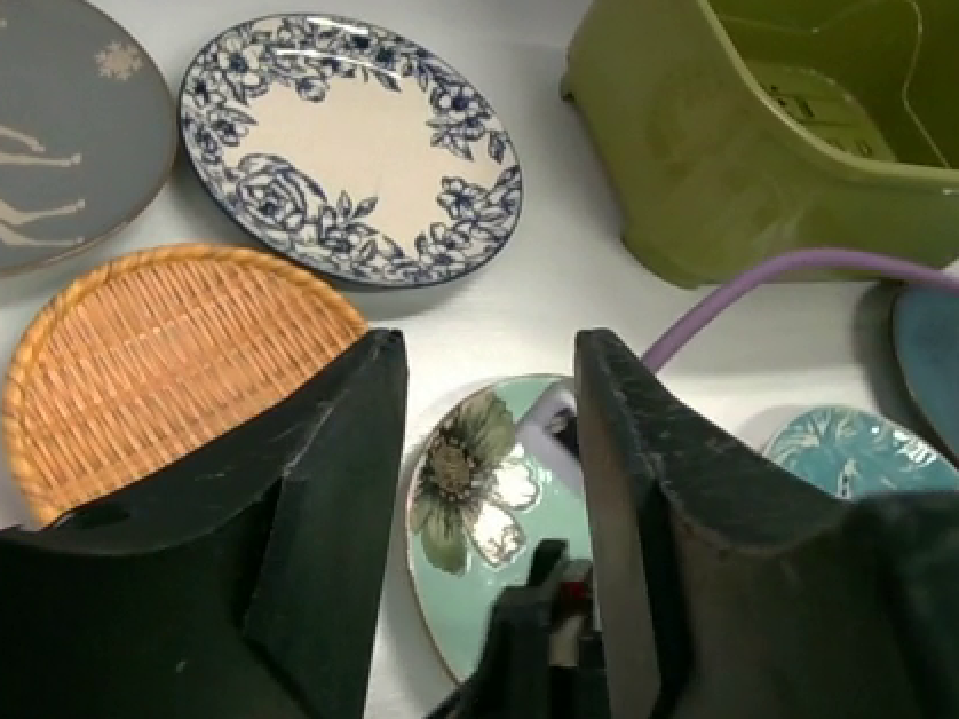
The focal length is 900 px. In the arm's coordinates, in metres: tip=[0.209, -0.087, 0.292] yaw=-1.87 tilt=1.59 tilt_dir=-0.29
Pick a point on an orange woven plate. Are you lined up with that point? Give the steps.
Orange woven plate: pixel (177, 342)
Where the gripper would land if lowered vertically: (200, 708)
Gap right in the picture ≈ -0.045 m
Gap up in the picture ≈ 0.157 m
Picture right, in the arm's axes = (cos(yaw), sin(yaw)) = (cos(-1.87), sin(-1.87)) = (-0.295, -0.956)
Picture up, in the arm's axes = (-sin(yaw), cos(yaw)) = (0.956, -0.295)
Move = gap right · picture right + gap up · picture up = -0.045 · (-0.295, -0.956) + 0.157 · (0.956, -0.295) = (0.163, -0.003) m
New position = tip + move = (0.209, -0.087) + (0.163, -0.003) = (0.372, -0.090) m
Length of the move = √(0.163² + (-0.003)²) = 0.163 m
Lined up (within 0.02 m)? 0.163 ≥ 0.02, so no
